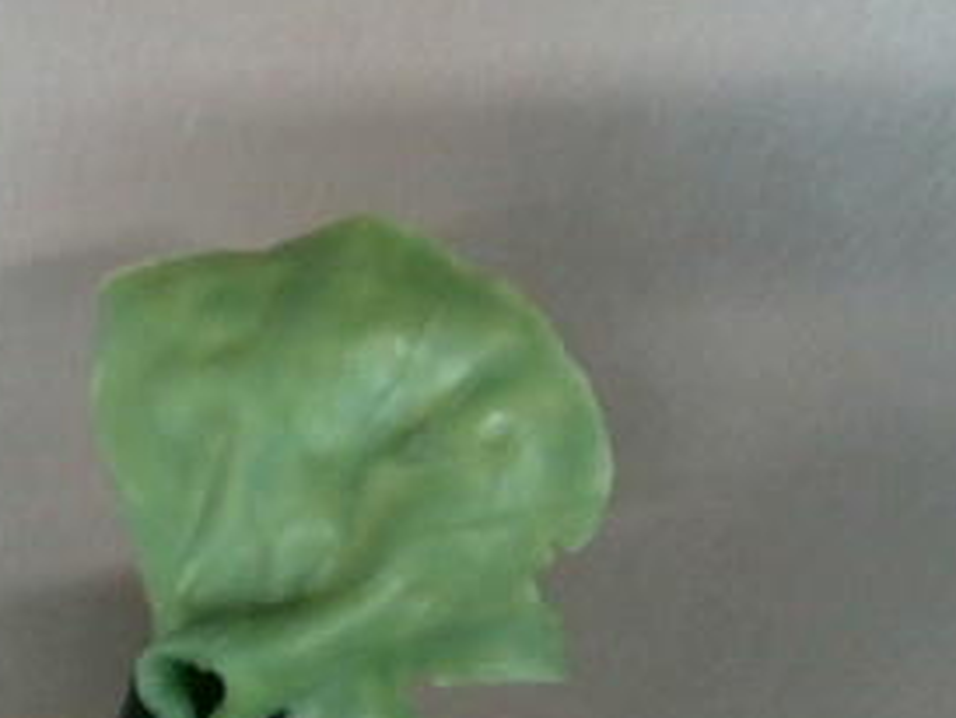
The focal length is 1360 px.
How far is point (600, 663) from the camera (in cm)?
20.3
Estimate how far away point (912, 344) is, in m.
0.20
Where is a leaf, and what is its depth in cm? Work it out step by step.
Location: (351, 495)
Opposite edges: (137, 561), (610, 478)
Size in pixels = sqrt((610 - 137)^2 + (561 - 478)^2) = 480 px
Real size: about 4.9 cm
Distance = focal length * real size / size in pixels = 1360 * 4.9 / 480 = 13.9 cm
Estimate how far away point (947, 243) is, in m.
0.20
